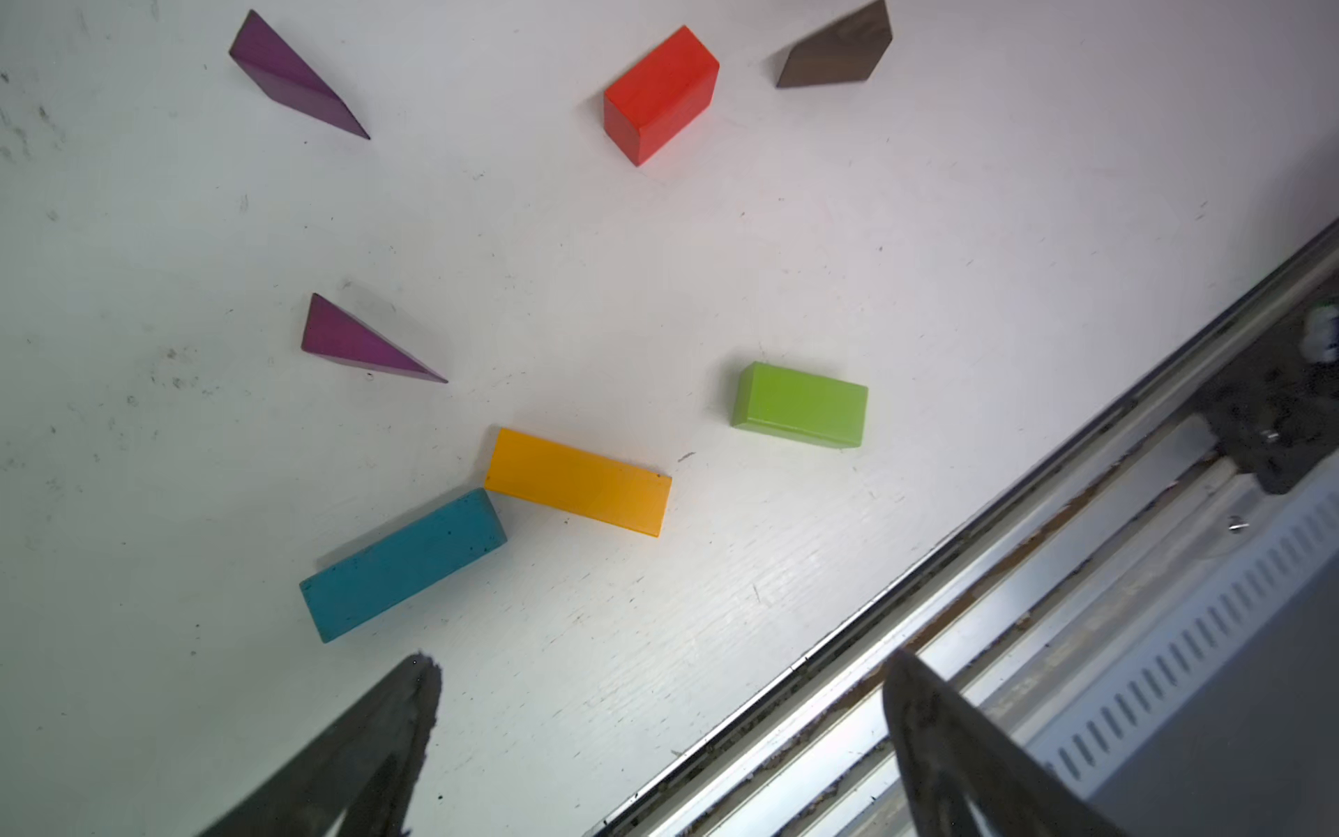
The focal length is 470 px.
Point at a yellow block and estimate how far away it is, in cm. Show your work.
Pixel: (577, 481)
Edge pixels: (491, 458), (666, 507)
Size in the image = sqrt((666 - 491)^2 + (507 - 458)^2) = 182 px
Actual size ≈ 9.0 cm
Distance = focal length * actual size / size in the image = 470 * 9.0 / 182 = 23.2 cm
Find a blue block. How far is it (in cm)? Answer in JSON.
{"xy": [403, 565], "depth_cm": 22.4}
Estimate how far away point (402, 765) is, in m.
0.08
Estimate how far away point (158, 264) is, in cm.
24.3
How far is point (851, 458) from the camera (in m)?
0.26
